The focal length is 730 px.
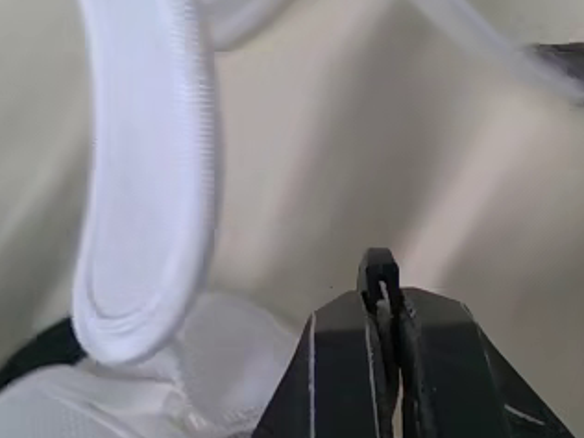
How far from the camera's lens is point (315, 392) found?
0.071 metres

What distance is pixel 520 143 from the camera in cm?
14.0

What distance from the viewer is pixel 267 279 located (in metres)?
0.167

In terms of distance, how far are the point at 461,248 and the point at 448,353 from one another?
6.4cm

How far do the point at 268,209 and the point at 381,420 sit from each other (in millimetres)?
114

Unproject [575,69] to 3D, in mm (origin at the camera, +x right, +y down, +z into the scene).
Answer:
(53, -28, 134)

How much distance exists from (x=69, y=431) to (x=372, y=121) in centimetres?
9.8

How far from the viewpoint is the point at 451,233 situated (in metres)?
0.140

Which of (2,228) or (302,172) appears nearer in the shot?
(302,172)

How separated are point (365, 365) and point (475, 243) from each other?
0.067 m

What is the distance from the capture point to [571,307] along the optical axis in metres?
0.116

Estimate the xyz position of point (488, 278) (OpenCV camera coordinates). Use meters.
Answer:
(0.036, 0.011, 0.129)

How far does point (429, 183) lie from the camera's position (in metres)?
0.149

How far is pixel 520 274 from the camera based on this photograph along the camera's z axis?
0.125 metres

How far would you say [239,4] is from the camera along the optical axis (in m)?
0.225

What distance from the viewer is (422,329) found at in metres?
0.080

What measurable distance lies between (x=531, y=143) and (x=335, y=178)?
47 mm

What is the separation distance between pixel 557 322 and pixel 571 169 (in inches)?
1.16

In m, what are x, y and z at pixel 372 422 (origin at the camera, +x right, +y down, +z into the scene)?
(0.007, 0.019, 0.067)
